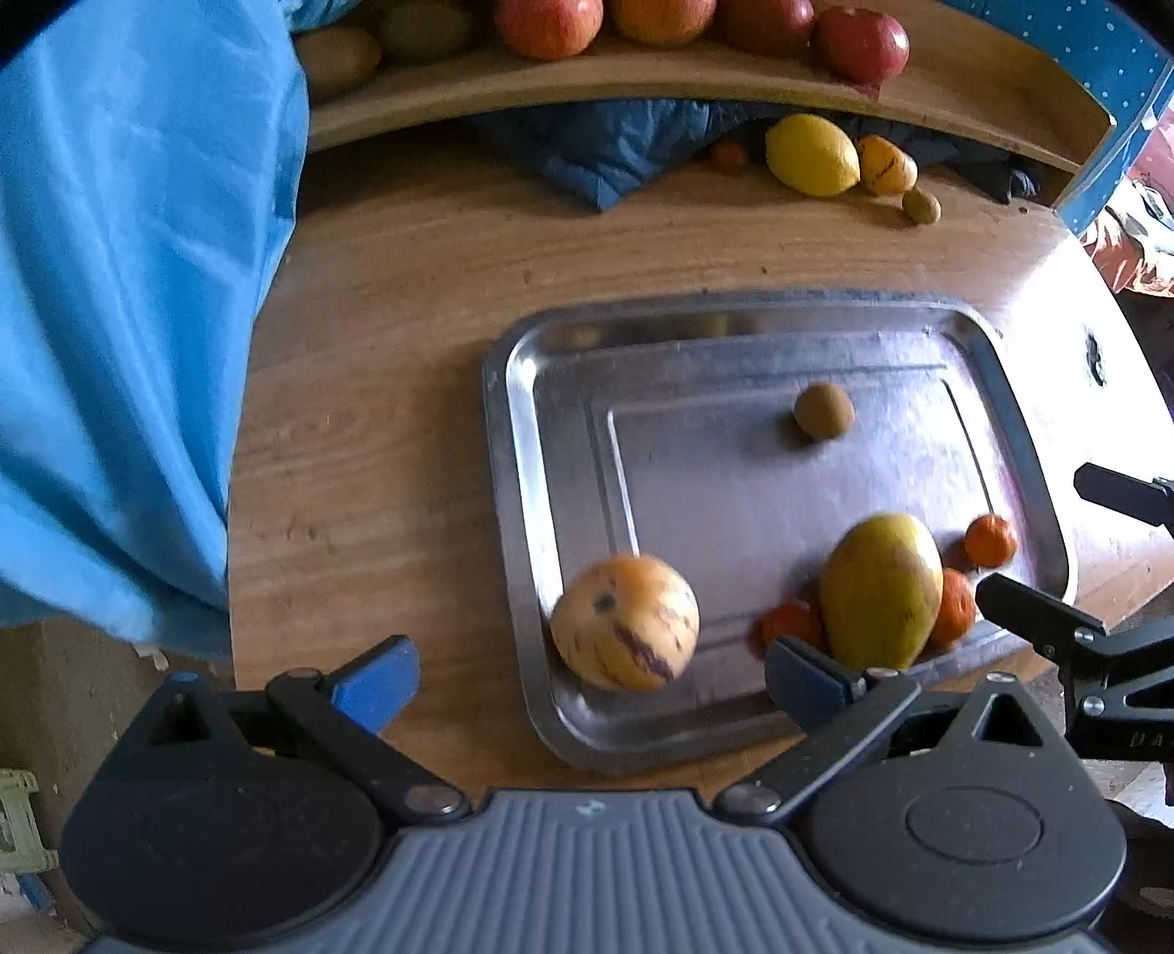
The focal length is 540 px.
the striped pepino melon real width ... 5.2 centimeters
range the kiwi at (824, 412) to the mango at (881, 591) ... 8.9 centimeters
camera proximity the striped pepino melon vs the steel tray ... the striped pepino melon
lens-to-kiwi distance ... 22.7 centimeters
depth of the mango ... 17.8 centimeters
